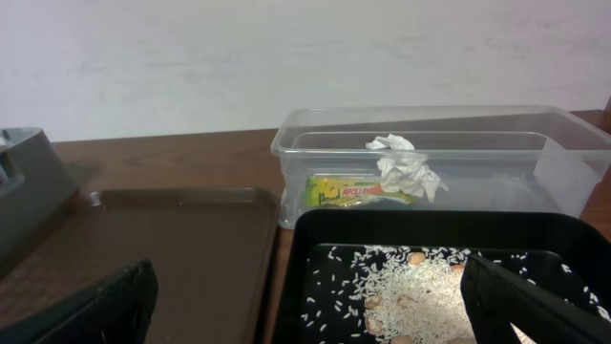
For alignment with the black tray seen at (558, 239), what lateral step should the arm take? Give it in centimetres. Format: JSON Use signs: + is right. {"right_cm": 24.6}
